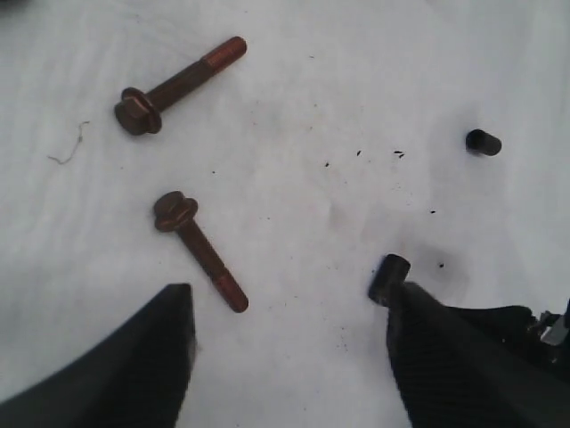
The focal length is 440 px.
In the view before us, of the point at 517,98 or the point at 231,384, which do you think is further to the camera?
the point at 517,98

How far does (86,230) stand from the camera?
177 mm

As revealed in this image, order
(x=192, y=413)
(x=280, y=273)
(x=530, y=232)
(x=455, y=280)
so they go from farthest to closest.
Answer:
(x=530, y=232) → (x=455, y=280) → (x=280, y=273) → (x=192, y=413)

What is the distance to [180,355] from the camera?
106 millimetres

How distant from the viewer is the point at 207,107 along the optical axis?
0.211 metres

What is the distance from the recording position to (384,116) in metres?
0.305

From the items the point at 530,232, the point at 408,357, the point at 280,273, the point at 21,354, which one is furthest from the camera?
the point at 530,232

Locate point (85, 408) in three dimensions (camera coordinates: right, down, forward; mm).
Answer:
(-29, 31, 64)

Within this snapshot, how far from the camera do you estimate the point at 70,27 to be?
16.9 cm

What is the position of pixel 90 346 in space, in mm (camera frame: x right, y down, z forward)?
(-79, 62, 181)

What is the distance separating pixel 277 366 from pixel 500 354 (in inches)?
7.42

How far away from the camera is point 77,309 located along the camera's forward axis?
0.578ft

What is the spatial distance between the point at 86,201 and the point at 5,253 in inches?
1.30

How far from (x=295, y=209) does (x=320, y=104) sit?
6.4 cm

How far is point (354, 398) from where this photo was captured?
302 mm

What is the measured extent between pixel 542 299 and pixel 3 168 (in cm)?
58.0

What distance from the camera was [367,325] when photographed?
306mm

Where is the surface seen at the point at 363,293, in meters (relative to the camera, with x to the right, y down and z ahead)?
(0.054, 0.068, 0.302)

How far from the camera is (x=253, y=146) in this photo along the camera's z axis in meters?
0.230

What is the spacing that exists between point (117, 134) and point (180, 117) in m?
0.030

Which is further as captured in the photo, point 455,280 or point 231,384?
point 455,280

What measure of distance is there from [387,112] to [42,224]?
0.226m

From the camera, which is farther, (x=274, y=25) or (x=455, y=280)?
(x=455, y=280)
